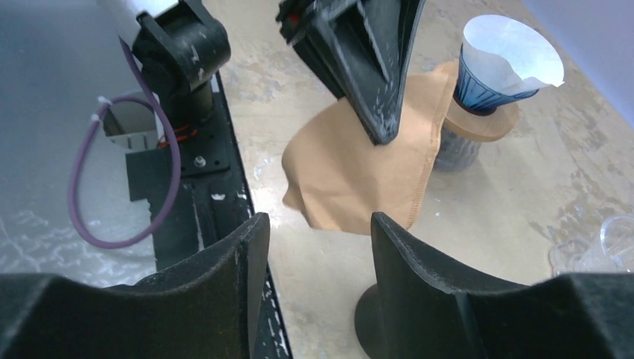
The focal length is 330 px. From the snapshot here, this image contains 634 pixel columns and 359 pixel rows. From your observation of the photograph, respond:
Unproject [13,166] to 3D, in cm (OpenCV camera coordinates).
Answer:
(-34.5, -2.1, 35.8)

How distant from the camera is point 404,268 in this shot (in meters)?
0.09

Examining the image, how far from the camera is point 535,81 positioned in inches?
12.20

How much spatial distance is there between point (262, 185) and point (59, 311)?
0.38 m

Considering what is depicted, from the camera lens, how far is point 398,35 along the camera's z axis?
7.11 inches

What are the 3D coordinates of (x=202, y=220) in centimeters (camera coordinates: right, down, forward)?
(-13.7, 4.0, 37.1)

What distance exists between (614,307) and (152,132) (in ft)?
1.51

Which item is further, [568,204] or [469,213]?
[568,204]

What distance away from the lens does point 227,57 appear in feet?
1.14

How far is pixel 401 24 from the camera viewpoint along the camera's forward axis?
17.9 cm

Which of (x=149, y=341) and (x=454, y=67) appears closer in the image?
(x=149, y=341)

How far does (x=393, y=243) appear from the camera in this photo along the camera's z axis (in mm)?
104

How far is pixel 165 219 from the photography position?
0.36 metres

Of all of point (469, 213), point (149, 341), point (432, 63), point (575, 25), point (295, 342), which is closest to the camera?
point (149, 341)

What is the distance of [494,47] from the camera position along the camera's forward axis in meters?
0.33

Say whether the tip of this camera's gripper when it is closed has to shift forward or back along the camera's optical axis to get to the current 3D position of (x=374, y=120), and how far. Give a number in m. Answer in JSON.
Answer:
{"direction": "forward", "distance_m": 0.037}

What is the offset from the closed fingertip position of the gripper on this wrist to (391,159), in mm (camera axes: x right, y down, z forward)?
(44, -31, 54)

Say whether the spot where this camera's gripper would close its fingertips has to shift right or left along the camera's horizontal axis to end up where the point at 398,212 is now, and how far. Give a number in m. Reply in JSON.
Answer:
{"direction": "right", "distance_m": 0.050}

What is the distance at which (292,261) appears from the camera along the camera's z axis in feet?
1.22

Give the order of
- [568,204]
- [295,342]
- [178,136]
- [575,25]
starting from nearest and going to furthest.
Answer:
1. [295,342]
2. [178,136]
3. [568,204]
4. [575,25]

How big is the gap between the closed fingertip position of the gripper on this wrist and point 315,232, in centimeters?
24.6

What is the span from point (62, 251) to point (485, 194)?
0.52 m

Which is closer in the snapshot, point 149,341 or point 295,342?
point 149,341

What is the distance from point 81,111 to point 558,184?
2.241 ft

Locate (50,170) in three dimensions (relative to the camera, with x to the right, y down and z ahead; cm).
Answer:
(-30.9, -1.7, 36.3)

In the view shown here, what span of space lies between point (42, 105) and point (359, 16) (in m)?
0.44

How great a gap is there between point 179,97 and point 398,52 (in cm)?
26.2
